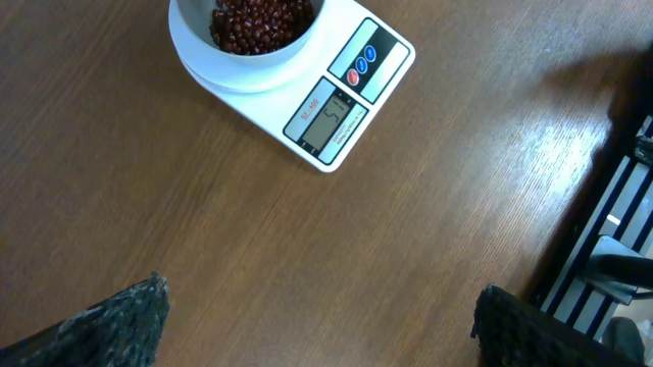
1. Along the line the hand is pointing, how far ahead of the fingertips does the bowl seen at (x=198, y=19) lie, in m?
0.243 m
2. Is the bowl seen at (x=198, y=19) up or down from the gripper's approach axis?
up
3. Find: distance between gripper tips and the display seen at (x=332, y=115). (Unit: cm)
24.2 cm
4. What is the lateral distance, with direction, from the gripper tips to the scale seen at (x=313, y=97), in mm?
13 mm left
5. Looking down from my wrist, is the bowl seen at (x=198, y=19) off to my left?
yes
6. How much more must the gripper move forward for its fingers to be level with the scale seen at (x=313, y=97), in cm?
24.7 cm
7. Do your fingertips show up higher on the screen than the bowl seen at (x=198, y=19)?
no
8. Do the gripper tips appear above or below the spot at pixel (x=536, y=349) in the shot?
above
